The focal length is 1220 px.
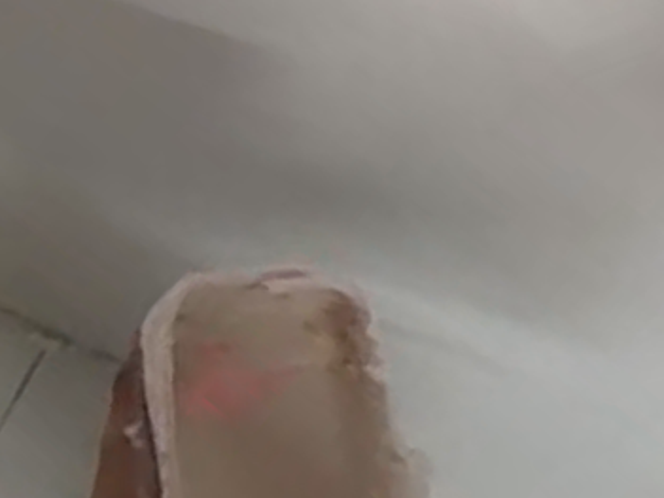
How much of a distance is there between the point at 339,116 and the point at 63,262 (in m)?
0.971

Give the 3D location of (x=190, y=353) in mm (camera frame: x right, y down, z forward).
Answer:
(-65, 48, 560)

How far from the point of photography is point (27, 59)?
4.413ft

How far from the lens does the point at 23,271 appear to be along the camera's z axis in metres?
1.584

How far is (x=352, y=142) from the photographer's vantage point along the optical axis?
2.312 feet

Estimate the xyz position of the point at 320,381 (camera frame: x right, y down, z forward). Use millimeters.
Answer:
(-5, 62, 570)

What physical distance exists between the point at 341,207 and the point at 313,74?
4.74 inches

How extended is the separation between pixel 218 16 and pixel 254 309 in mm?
185

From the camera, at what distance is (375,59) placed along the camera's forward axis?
62.3 cm

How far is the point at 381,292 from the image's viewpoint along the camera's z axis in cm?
87.1

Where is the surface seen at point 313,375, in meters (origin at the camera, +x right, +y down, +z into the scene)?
(-0.009, 0.060, 0.570)

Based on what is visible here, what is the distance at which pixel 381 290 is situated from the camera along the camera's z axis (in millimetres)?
870

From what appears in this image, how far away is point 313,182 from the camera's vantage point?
0.768 meters

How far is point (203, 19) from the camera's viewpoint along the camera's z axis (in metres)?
0.666

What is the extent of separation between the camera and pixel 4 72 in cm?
138.2

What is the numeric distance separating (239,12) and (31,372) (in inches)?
42.43

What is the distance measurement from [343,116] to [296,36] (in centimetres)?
6.4

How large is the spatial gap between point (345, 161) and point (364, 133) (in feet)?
0.120
